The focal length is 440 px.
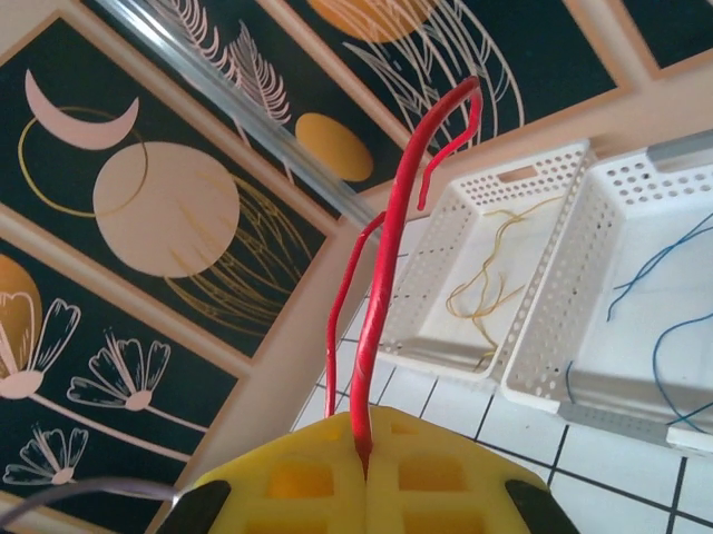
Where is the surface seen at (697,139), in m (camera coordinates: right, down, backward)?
(0.322, -0.125, -0.411)

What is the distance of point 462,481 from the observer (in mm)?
67

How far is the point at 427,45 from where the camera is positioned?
576 millimetres

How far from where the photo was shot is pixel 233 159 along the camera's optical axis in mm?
875

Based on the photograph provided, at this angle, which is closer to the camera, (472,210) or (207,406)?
(472,210)

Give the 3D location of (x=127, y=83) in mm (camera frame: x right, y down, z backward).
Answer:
(-408, -336, -778)

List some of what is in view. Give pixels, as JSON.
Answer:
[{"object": "red cable", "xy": [384, 278]}]

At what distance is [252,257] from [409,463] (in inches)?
33.08

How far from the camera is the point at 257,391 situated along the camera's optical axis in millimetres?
860

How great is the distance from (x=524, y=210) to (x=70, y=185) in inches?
28.89

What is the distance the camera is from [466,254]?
72.4 centimetres

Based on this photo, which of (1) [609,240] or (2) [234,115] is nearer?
(1) [609,240]

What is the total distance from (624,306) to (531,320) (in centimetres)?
10.8

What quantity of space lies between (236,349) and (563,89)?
2.256ft

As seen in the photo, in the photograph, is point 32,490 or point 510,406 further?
point 32,490

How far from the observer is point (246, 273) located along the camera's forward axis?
87.1 centimetres

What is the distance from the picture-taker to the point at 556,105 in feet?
1.84

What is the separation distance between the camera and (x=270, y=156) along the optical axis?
0.92 meters
